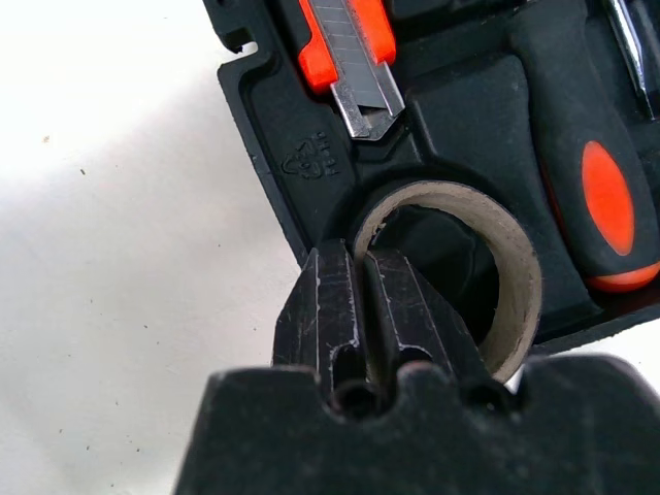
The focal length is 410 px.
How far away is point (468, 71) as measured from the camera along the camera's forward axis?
11.3cm

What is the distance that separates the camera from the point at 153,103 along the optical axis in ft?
0.43

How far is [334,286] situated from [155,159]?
0.08m

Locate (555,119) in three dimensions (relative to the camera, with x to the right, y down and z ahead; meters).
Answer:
(0.064, -0.035, 0.111)

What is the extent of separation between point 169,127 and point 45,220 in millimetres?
50

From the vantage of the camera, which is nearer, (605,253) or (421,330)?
(421,330)

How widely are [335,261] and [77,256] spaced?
87 mm

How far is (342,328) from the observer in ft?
0.22

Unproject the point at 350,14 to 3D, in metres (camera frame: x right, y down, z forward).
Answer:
(0.007, -0.063, 0.110)

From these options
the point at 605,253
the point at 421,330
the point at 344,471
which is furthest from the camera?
the point at 605,253

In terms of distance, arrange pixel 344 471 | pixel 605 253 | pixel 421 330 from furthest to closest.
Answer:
pixel 605 253
pixel 421 330
pixel 344 471

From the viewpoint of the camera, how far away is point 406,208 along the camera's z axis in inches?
4.76

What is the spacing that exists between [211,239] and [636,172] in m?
0.12

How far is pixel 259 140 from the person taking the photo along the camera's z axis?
10.7cm

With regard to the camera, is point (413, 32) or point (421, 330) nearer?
point (421, 330)

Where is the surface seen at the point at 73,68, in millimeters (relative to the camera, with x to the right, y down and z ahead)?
(-82, -58, 131)

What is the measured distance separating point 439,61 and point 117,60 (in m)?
0.10

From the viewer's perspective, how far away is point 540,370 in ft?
0.19

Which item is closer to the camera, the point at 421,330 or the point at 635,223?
the point at 421,330

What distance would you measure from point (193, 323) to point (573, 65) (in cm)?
13.5

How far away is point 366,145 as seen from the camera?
11.2 centimetres

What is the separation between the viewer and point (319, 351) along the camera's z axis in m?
0.06

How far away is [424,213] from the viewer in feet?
0.40
